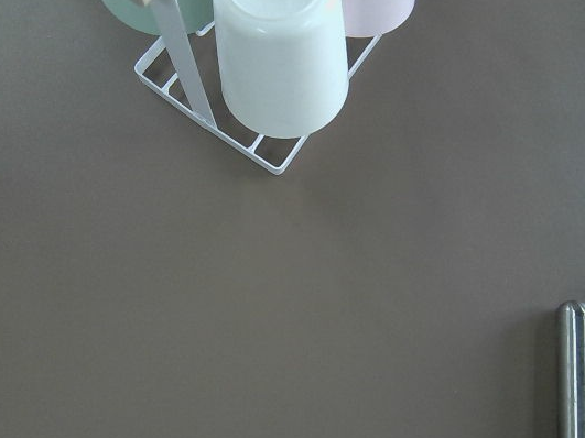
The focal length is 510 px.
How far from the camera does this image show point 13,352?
35.3 centimetres

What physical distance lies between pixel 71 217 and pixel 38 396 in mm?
125

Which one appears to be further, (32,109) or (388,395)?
(32,109)

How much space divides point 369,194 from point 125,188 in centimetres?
17.9

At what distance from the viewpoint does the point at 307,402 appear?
13.76 inches

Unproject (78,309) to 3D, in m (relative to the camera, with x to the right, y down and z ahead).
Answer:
(-0.149, 0.064, 0.359)

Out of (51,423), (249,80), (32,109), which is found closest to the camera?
(249,80)

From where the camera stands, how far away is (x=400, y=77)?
0.399 meters

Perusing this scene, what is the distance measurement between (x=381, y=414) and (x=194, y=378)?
0.432 feet

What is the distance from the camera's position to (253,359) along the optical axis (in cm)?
35.5

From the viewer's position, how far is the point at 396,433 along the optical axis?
0.347 meters

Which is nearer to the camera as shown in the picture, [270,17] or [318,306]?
[270,17]

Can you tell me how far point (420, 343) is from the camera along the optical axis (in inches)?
14.13

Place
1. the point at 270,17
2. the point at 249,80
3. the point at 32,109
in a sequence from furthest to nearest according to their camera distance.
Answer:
the point at 32,109, the point at 249,80, the point at 270,17

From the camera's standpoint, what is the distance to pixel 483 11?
412mm

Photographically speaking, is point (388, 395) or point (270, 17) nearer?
point (270, 17)

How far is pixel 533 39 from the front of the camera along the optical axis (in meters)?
0.408

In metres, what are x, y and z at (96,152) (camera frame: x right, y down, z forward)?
(-0.144, -0.049, 0.382)

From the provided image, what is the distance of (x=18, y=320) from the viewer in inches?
14.06

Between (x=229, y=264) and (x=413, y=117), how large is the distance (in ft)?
0.586

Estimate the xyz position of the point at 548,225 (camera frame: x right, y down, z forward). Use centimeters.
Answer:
(19.1, 0.5, 37.8)

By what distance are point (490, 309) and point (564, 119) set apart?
161mm

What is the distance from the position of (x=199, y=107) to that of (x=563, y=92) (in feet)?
0.918
